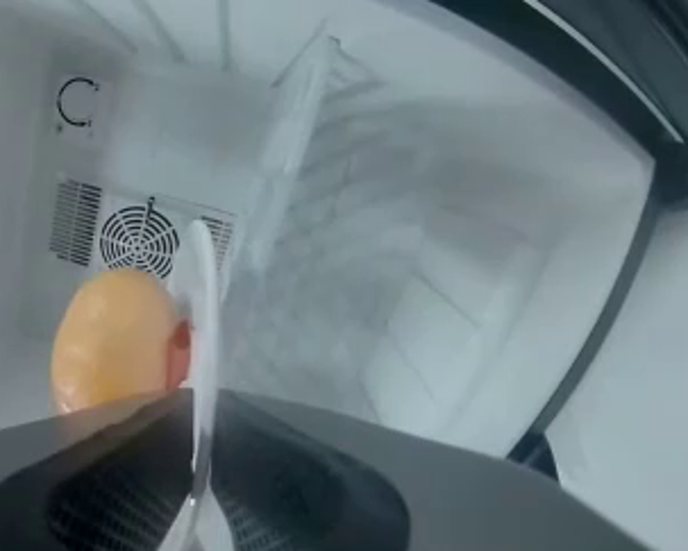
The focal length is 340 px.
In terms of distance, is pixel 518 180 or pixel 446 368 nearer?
pixel 518 180

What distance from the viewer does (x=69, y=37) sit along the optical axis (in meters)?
0.159

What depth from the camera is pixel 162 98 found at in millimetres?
241

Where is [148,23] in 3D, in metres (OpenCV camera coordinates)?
(-0.093, -0.135, 0.131)

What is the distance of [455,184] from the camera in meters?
0.309

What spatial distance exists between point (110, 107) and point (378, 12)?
25.6 cm

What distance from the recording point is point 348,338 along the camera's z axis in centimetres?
38.7

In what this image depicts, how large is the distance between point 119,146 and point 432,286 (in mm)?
303

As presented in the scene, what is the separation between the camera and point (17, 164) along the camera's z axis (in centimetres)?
19.7

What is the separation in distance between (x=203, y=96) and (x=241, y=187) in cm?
9.0

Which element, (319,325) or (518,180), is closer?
(518,180)

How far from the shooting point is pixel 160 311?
0.138m

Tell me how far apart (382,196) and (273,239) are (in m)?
0.209

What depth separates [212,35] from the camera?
0.142 meters

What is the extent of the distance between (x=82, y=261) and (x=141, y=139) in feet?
0.466

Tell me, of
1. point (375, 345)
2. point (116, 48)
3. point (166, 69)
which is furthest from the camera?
point (375, 345)

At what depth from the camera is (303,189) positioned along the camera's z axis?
314 mm

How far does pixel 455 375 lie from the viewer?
0.861ft

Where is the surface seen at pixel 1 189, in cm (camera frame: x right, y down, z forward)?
(-28.5, -6.7, 18.7)

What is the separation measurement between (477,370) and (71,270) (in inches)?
14.39

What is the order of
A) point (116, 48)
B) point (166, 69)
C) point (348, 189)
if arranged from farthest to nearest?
point (348, 189), point (166, 69), point (116, 48)

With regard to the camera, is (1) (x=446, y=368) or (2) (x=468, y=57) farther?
(1) (x=446, y=368)

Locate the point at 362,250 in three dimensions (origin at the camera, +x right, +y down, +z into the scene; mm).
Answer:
(18, -24, 356)
